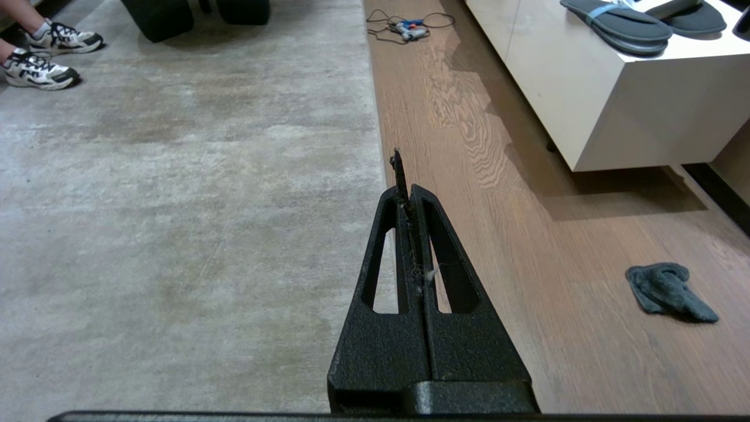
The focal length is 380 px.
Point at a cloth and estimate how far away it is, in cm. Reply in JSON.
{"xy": [668, 292], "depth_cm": 78.2}
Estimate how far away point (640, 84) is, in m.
0.770
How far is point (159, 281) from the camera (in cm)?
88.5
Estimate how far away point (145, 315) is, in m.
0.829
